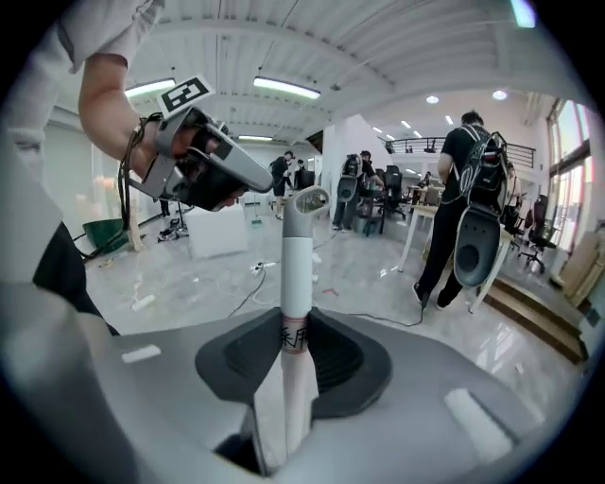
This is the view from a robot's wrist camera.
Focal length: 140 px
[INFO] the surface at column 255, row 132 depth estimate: 3.94 meters.
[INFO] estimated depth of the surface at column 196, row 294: 1.08 meters.
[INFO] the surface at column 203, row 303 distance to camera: 1.00 meters.
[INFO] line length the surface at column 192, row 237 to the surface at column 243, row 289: 1.04 meters.
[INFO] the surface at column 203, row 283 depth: 1.23 meters.
